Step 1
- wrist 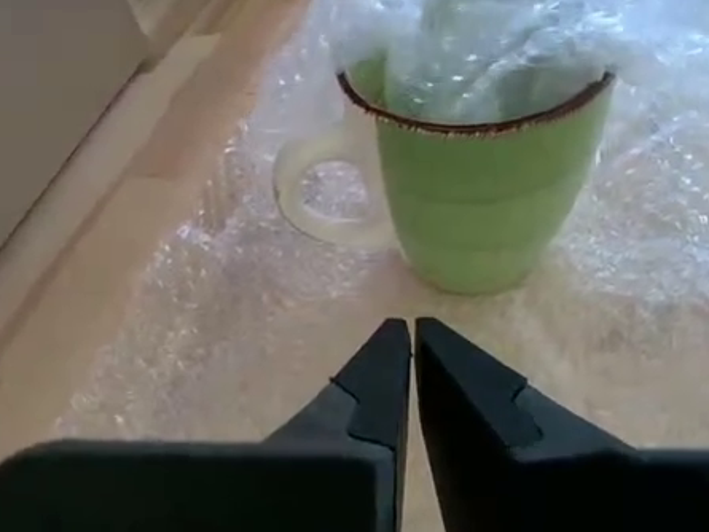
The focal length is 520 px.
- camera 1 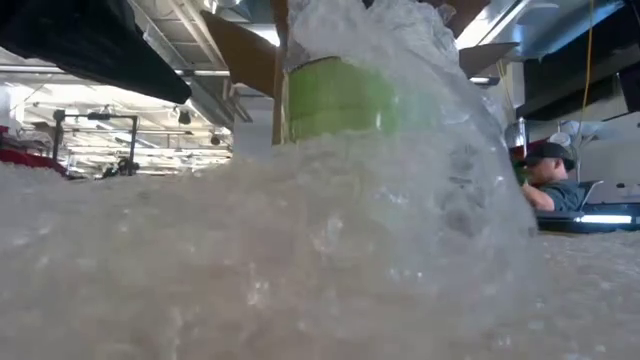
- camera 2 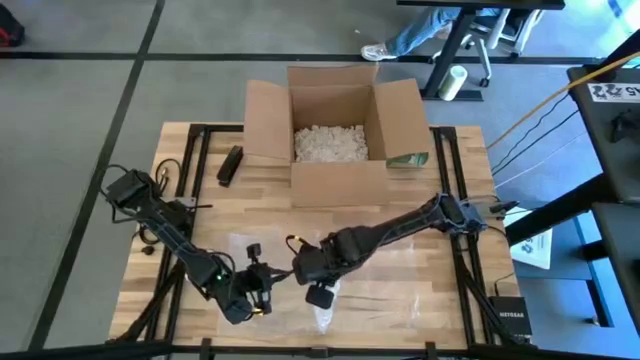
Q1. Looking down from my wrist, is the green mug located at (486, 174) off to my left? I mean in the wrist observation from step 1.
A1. no

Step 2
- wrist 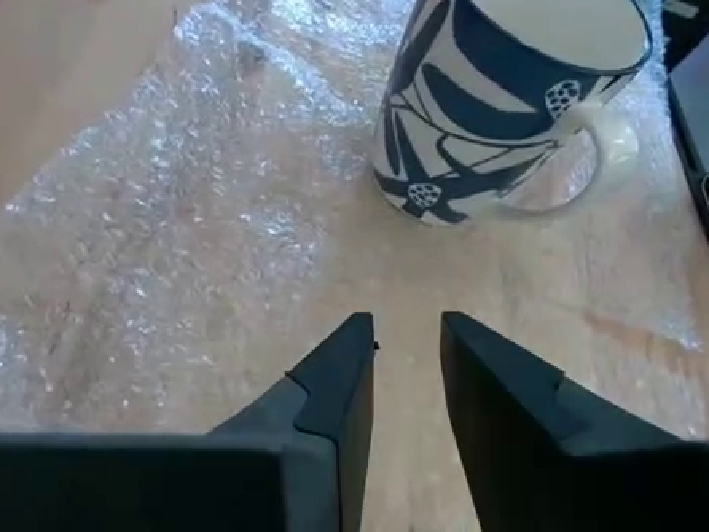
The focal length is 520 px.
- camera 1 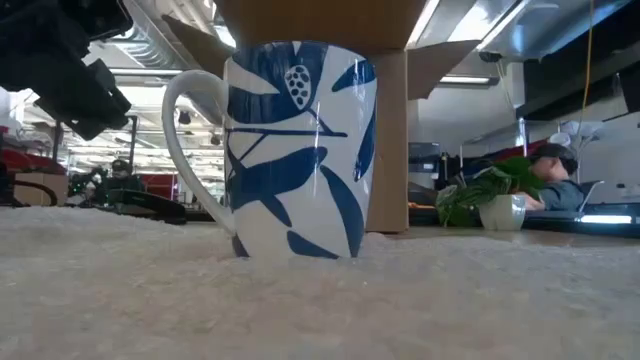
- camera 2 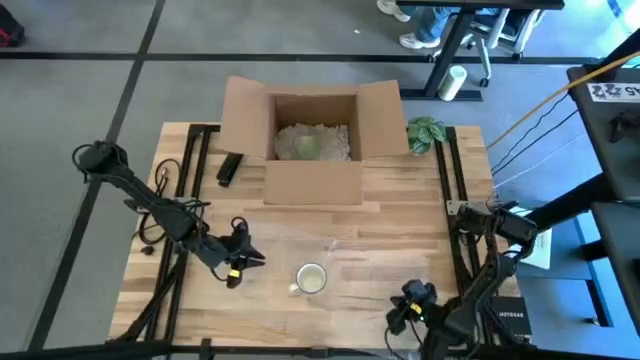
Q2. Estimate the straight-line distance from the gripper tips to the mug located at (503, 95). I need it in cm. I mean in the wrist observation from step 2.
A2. 9.7

